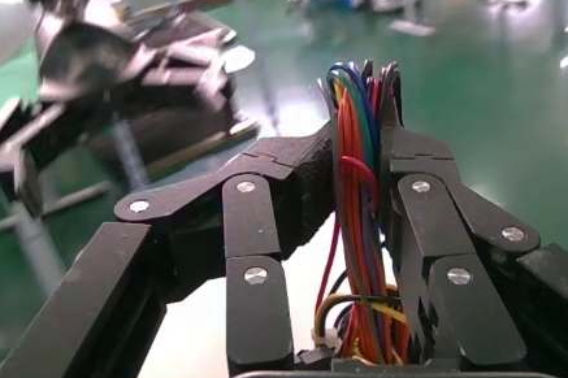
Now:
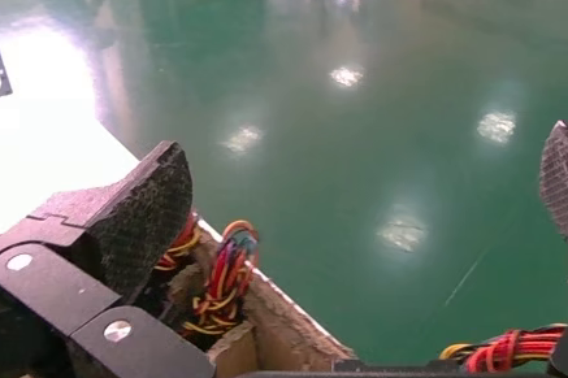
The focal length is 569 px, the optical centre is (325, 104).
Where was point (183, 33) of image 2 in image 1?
[429, 98]
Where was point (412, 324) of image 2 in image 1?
out of view
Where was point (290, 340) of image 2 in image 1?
out of view
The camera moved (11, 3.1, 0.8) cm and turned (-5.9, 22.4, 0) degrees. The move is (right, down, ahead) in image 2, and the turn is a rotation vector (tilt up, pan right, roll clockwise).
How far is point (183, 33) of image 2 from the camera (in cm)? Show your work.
Match in image 1: (429, 98)
Lens distortion: small
Without the rotation = (429, 98) rotated by (5.9, -22.4, 0) degrees = (203, 38)
Parallax in x = 203 - 183 = 20 px
Pixels from centre = 203 - 325 = -122 px
Depth = (focal length * move right - pixels from centre * move ahead) / parallax = (569 * 11 - (-122) * 0.8) / 20 = (6259 - (-97.6)) / 20 = 6356.6 / 20 = 317.8 cm
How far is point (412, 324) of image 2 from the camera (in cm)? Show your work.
Match in image 1: out of view, so can't triangulate
Estimated depth: about 161.4 cm
